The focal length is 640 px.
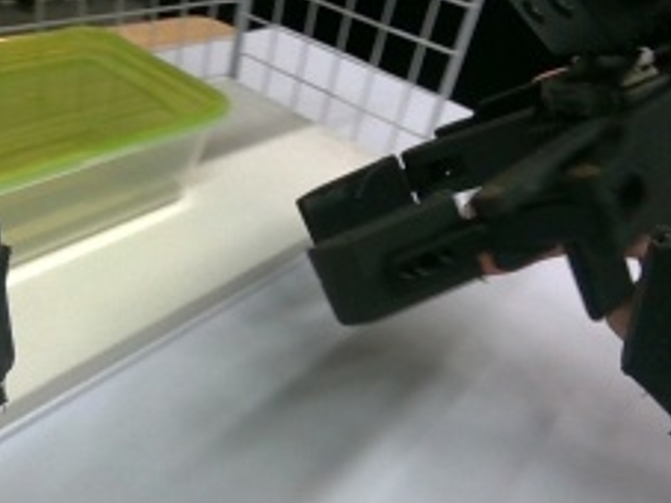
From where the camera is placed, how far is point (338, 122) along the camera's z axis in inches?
18.16

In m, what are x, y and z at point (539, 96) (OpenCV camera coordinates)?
(0.069, -0.053, 0.227)

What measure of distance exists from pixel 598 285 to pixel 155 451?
144 millimetres

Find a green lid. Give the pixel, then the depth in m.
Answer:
(10, 116), 0.262 m

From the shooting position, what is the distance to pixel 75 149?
8.86 inches

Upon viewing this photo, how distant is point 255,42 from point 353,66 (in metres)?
0.090

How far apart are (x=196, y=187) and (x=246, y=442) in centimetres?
14.3

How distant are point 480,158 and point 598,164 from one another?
7.0 centimetres

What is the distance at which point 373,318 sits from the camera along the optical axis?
0.171 metres

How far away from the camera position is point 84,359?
215 mm

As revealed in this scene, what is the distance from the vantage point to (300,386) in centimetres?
25.1

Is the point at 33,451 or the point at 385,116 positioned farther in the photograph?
the point at 385,116

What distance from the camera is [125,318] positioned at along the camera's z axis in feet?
0.772

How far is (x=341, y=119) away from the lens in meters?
0.466

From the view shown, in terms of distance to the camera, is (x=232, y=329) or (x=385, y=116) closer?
(x=232, y=329)

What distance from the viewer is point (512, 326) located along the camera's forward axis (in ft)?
1.044

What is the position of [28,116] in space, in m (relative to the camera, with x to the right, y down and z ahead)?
(-0.135, -0.059, 0.265)

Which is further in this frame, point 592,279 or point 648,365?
point 592,279
